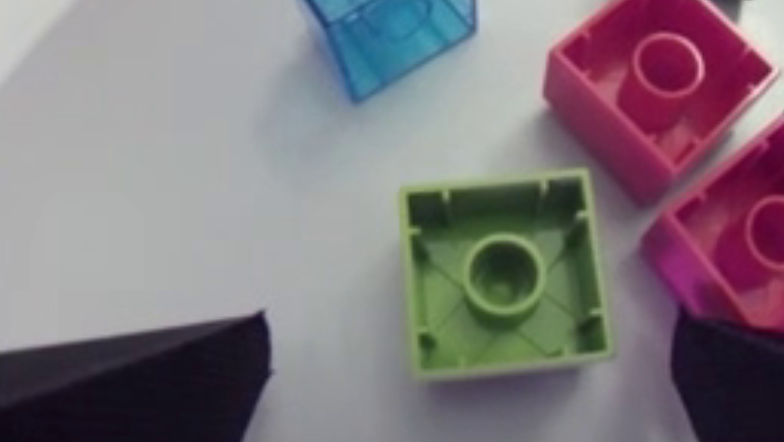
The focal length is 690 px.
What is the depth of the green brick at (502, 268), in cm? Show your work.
Physical size ≈ 3.1 cm
Opposite edges: (493, 181), (514, 369)
Size in the image = √((514 − 493)² + (369 − 181)²) = 189 px
Depth = focal length × physical size / size in the image = 690 × 3.1 / 189 = 11.3 cm
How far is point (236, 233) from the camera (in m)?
0.134
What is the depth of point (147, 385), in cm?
7.0
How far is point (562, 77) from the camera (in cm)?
12.3
